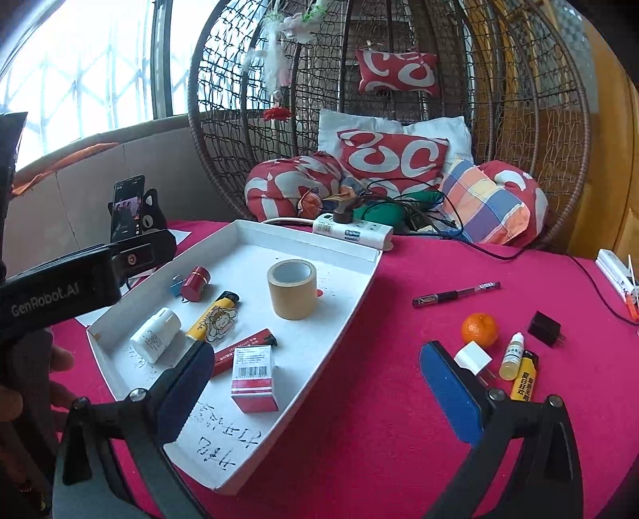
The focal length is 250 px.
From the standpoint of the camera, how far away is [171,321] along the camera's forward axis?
0.228m

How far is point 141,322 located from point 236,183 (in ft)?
1.306

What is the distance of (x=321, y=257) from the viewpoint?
1.139 ft

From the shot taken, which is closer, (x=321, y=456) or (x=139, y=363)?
(x=321, y=456)

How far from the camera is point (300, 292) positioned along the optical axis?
0.244 metres

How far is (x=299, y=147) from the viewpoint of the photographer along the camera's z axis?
0.781 metres

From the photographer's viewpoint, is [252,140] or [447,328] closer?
[447,328]

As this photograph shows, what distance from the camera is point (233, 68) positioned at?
0.498 m

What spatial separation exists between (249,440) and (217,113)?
0.671 m

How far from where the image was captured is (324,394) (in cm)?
19.2

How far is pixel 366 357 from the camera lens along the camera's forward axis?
22.0 centimetres

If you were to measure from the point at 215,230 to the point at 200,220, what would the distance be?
1.059 feet

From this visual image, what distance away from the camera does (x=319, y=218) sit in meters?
0.407

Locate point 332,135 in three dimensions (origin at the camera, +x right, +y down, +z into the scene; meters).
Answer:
(0.054, -0.470, 0.771)

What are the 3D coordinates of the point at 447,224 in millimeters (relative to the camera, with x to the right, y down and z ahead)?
(286, -99, 483)

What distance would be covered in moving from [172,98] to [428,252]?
0.878 metres

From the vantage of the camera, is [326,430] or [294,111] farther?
[294,111]
